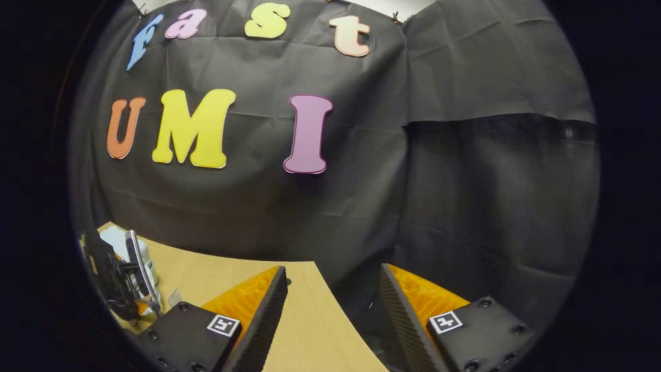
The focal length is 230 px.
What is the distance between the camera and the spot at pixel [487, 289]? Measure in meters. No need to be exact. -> Roughly 0.60 m.
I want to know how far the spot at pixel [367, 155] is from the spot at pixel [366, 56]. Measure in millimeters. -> Roughly 534 mm.
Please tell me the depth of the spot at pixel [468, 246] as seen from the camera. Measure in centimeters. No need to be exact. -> Approximately 70 cm.
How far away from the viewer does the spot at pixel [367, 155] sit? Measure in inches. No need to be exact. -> The depth is 36 in.
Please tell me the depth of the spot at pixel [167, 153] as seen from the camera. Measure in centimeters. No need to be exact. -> 63 cm.
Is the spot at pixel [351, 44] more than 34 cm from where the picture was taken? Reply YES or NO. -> YES.
